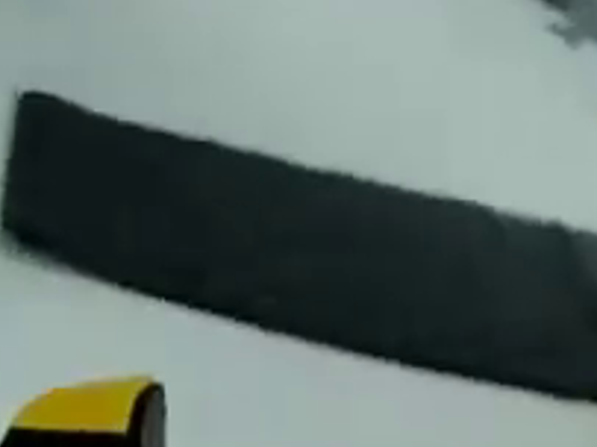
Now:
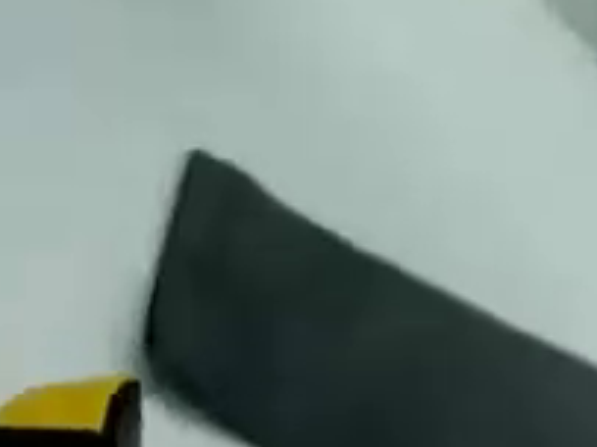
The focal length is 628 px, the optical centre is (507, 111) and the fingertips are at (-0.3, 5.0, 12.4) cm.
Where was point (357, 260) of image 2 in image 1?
[171, 141]
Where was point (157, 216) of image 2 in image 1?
[3, 143]
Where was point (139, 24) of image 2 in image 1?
out of view
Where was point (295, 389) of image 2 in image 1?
[133, 240]
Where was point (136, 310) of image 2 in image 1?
out of view
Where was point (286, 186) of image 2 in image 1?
[98, 99]
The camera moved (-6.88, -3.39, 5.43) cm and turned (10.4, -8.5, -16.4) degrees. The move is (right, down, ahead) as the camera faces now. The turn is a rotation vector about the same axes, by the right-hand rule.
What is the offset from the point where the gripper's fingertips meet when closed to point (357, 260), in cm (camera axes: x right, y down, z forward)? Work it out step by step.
In image 1: (171, 141)
Lens distortion: too large to triangulate
Depth ≈ 21.8 cm
Right of the camera ≈ -5.4 cm
Down from the camera ≈ 5.4 cm
From the fingertips = (right, down, depth) - fingertips = (-5.4, 5.4, 21.8) - (-0.3, 5.0, 12.4) = (-5.1, 0.4, 9.4) cm
Is that point where the fingertips would close? no
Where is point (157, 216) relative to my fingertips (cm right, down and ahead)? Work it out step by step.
In image 1: (3, 143)
Lens distortion: too large to triangulate
Depth ≈ 15.9 cm
Right of the camera ≈ -10.1 cm
Down from the camera ≈ 3.0 cm
From the fingertips = (right, down, depth) - fingertips = (-10.1, 3.0, 15.9) - (-0.3, 5.0, 12.4) = (-9.8, -2.0, 3.5) cm
Is that point where the fingertips would close? no
